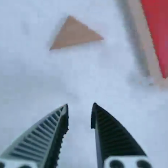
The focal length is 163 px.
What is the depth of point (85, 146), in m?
0.181
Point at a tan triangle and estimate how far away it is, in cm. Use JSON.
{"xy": [74, 32], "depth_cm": 13.8}
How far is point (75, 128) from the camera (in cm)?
17.5
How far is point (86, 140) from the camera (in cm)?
17.8
